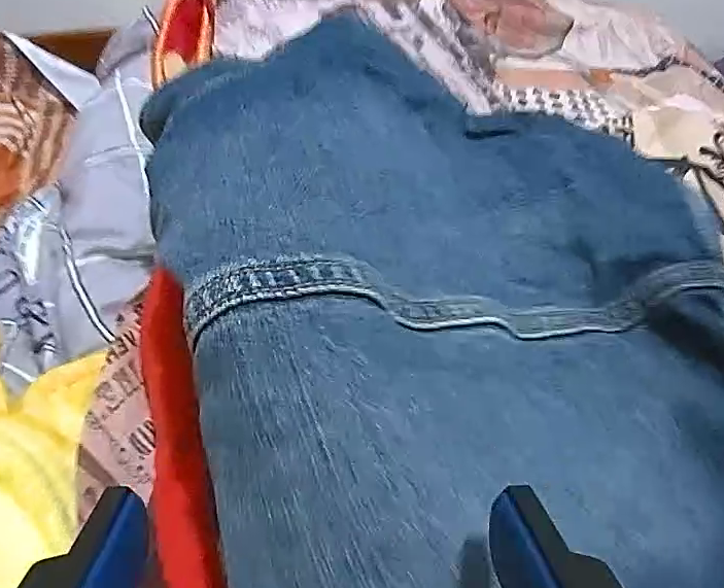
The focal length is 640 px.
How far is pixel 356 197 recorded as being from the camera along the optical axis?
203 mm

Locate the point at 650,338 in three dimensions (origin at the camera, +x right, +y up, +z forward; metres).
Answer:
(0.110, -0.015, 0.223)

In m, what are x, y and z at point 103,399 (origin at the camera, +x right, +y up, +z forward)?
(-0.139, -0.055, 0.316)

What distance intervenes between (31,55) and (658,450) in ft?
2.651

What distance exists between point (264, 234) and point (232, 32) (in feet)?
1.018

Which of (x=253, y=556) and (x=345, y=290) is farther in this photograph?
(x=345, y=290)

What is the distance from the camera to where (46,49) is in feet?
2.356

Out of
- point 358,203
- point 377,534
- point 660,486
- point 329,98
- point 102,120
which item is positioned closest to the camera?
point 377,534

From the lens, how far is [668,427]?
7.60 inches

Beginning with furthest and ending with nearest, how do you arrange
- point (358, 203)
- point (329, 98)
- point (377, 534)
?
point (329, 98) > point (358, 203) > point (377, 534)

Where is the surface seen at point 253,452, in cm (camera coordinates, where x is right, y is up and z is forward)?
(-2.6, -3.8, 14.6)

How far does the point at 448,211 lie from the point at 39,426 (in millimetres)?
222

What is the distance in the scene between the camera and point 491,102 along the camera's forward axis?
0.548 metres

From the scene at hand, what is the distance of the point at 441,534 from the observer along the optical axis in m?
0.135

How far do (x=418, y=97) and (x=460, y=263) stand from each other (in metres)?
0.084

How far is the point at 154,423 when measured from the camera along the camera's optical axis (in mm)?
311

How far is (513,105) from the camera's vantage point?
582mm

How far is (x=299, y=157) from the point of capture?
207mm

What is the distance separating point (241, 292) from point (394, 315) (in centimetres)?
4.4

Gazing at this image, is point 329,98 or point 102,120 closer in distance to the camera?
point 329,98

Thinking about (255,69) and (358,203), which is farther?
(255,69)

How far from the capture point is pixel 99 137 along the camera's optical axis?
425 millimetres

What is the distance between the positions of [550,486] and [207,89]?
0.208m
